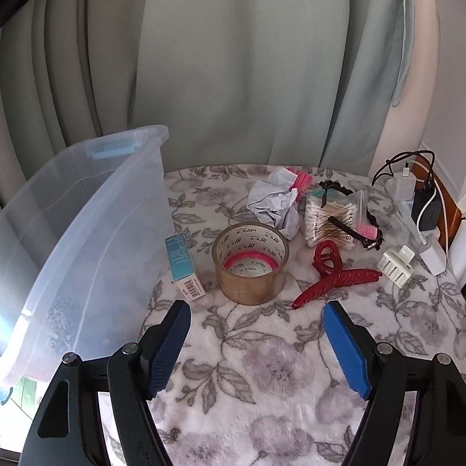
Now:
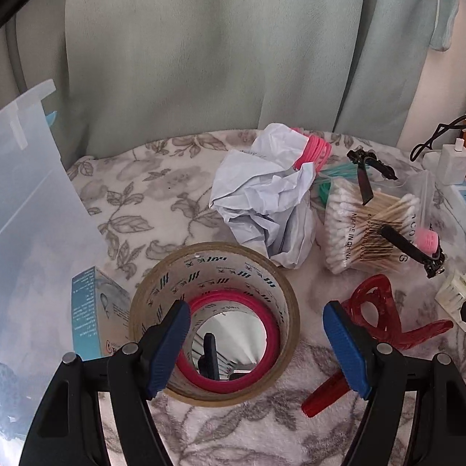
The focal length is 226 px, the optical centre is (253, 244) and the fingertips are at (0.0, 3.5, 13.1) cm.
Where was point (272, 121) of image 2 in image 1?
[278, 163]
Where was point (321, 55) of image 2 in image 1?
[311, 118]
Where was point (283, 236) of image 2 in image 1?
[282, 222]
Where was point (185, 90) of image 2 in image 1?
[222, 135]
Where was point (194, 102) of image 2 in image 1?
[227, 144]
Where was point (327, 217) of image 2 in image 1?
[305, 216]
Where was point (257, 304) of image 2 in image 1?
[267, 258]
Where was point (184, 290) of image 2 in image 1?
[231, 248]
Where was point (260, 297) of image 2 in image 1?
[269, 254]
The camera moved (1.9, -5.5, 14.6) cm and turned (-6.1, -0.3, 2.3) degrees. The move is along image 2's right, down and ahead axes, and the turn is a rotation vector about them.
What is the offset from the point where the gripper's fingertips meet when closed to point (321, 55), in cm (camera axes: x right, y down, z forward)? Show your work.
Match in image 1: (311, 118)
Lens distortion: too large to triangulate
Estimated depth ≈ 17.8 cm
Right of the camera ≈ 7.6 cm
Down from the camera ≈ -21.2 cm
From the fingertips = (right, down, depth) - fingertips = (7.6, -21.2, 17.8) - (0.0, 3.5, 13.1) = (7.6, -24.7, 4.7) cm
Between the fingers? no
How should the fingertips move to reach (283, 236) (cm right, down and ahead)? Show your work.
Match in image 1: (282, 222)
Lens distortion: small
Without the rotation = (282, 222) rotated by (6.1, 0.3, -2.3) degrees = (282, 196)
Parallax in y = 196 - 236 = -40 px
Pixels from centre = 196 - 244 = -48 px
Depth = (focal length · move down - pixels from centre · move ahead) / parallax = (226 · (-5.5) - (-48) · 14.6) / (-40) = (-1243 - (-700.8)) / (-40) = -542.2 / (-40) = 13.6 cm
Right of the camera = (x - centre x) · depth / focal length = (283 - 253) · 13.6 / 226 = 1.8 cm
Down from the camera = (y - centre y) · depth / focal length = (236 - 244) · 13.6 / 226 = -0.5 cm
From the fingertips = (right, down, depth) - fingertips = (1.8, -0.5, 13.6) - (0.0, 3.5, 13.1) = (1.8, -4.0, 0.5) cm
Between the fingers? no
